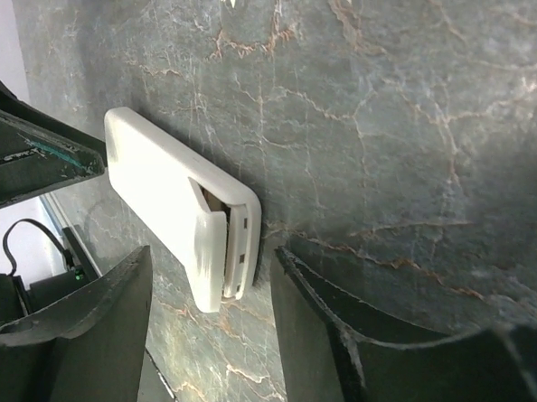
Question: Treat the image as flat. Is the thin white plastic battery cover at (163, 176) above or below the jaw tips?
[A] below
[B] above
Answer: B

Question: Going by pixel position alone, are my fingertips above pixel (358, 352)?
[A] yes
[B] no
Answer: A

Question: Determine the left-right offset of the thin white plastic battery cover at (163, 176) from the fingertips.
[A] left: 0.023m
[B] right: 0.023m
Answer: A

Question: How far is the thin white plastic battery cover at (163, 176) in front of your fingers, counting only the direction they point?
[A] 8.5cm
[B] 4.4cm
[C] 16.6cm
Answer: B

